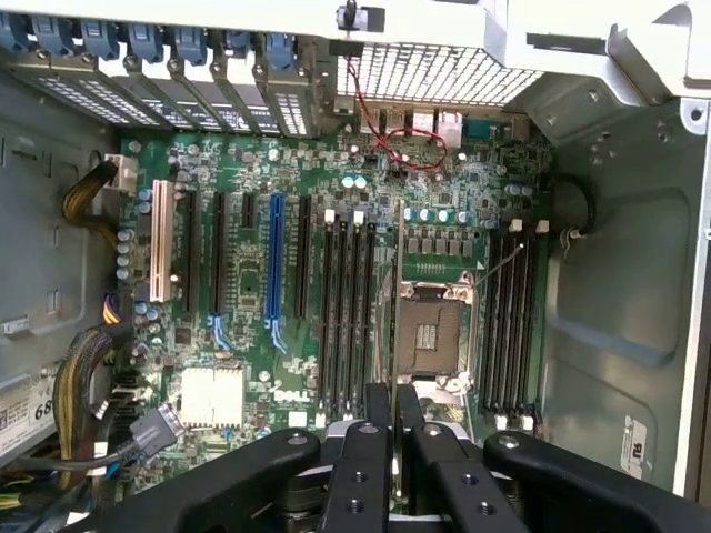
Query: Next: the surface at (183, 97) or the surface at (374, 142), which is closer to the camera?
Result: the surface at (183, 97)
Query: How far is the surface at (310, 91) from the surface at (699, 291) in cm?
Result: 21.1 cm
Query: Work out how far the surface at (310, 91) is from the camera's viewpoint. Answer in cm.
Result: 22.6 cm
Query: What depth would a depth sensor at the camera report for the surface at (168, 143) in cm?
Result: 32.0 cm
Query: What distance is there between the surface at (183, 97) and the surface at (168, 143) in cm?
Result: 8.3 cm
Query: Looking at this photo, what's the depth of the surface at (284, 275) in cm?
Result: 32.8 cm
Query: If you measured straight from the surface at (284, 275) to the surface at (689, 180) with a ruler, what would you get in cm?
Result: 24.9 cm
